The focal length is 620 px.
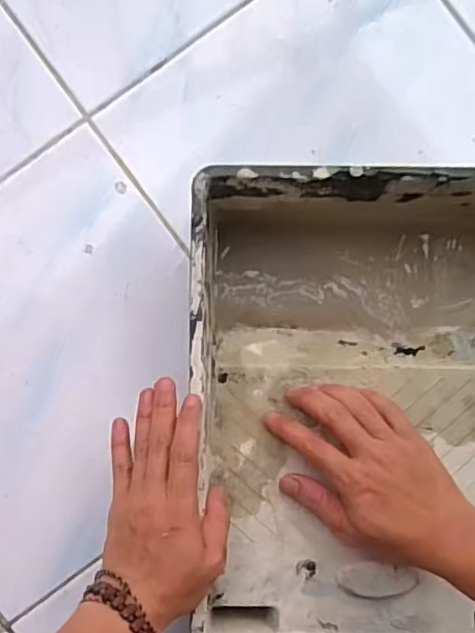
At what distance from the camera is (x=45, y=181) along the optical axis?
0.531m

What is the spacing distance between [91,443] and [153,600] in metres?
0.163

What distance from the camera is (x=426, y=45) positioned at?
0.582 metres

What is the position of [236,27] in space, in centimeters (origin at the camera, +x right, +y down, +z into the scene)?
(-0.4, -23.9, 57.2)

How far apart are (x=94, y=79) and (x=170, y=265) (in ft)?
0.565

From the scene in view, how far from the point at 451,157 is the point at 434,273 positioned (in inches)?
3.87

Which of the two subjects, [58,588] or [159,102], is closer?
[58,588]

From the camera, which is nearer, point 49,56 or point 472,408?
point 472,408

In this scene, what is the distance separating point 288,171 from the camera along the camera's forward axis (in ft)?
1.540

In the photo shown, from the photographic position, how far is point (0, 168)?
0.529 metres

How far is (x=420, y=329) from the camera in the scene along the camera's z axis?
52.8 centimetres

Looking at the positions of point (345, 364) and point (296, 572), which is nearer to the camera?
point (296, 572)

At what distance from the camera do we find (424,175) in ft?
1.573

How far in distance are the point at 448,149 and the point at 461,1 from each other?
130mm

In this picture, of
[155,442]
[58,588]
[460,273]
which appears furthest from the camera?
[460,273]

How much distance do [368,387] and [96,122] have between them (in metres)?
0.315

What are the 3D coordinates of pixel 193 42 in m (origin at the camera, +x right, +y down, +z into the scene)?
(-0.040, -0.227, 0.567)

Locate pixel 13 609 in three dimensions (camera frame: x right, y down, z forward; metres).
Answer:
(-0.182, 0.238, 0.457)

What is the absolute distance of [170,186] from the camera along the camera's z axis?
0.539 metres

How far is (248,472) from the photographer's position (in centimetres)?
46.1

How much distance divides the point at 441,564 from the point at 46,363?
0.334m

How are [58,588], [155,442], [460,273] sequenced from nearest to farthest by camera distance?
[155,442]
[58,588]
[460,273]

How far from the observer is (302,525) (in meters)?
0.455
